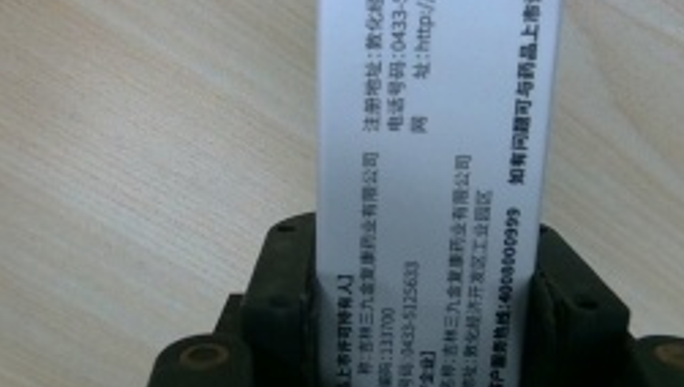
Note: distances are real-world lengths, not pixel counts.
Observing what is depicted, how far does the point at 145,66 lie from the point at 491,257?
12.0cm

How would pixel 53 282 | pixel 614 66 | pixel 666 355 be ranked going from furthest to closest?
pixel 53 282
pixel 614 66
pixel 666 355

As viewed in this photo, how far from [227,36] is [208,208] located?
4.8cm

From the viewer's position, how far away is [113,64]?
164 mm

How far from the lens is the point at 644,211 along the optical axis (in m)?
0.167

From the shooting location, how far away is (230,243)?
17.5 cm

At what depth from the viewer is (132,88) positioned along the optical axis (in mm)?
165

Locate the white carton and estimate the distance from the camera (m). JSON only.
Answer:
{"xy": [437, 170], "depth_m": 0.076}

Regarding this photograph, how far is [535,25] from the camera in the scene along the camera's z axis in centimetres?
7.2

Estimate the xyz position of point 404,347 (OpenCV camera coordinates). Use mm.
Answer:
(9, 22, 82)

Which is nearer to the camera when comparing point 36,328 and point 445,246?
point 445,246

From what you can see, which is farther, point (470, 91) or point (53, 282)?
point (53, 282)

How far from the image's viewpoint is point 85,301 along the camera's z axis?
0.592ft

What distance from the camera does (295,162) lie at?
16.8 centimetres

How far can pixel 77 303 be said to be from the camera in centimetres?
18.1

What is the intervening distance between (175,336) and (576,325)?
5.47 inches

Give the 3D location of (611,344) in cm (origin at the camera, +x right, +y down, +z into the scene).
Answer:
(3.4, 1.9, 7.3)

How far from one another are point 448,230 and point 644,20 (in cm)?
11.4
